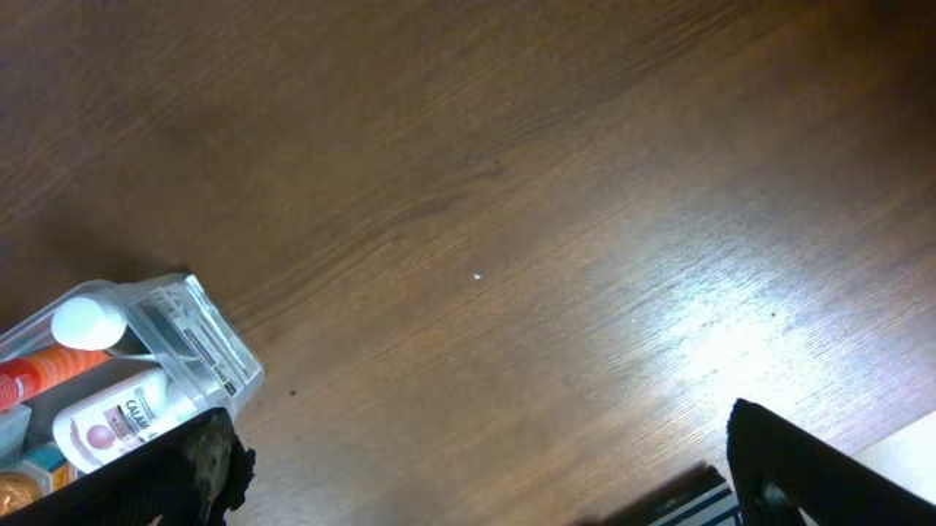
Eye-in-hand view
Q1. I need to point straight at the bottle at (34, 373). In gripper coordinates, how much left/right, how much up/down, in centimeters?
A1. 27.9 centimeters left, 12.1 centimeters down

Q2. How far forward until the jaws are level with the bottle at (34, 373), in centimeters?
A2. about 17.3 centimeters

